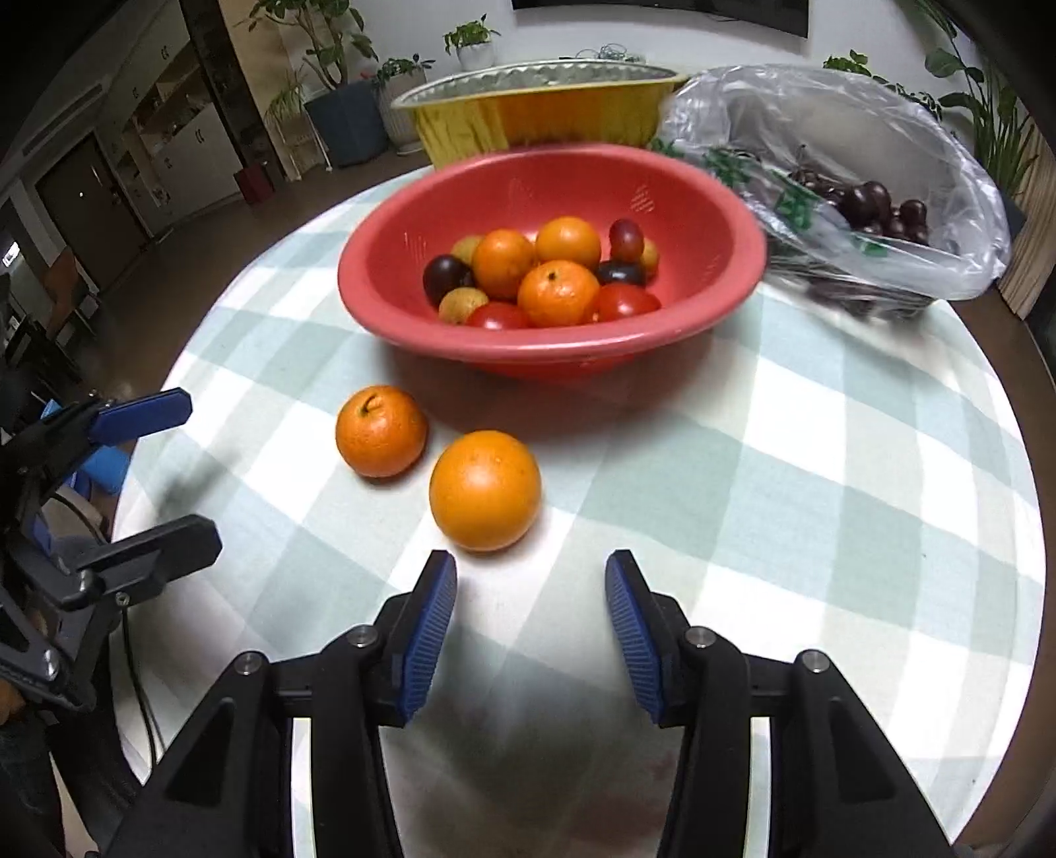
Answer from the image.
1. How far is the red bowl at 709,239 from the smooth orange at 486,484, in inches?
about 6.2 in
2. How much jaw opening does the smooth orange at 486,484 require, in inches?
about 1.4 in
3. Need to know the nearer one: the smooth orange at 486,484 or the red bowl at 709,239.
the smooth orange
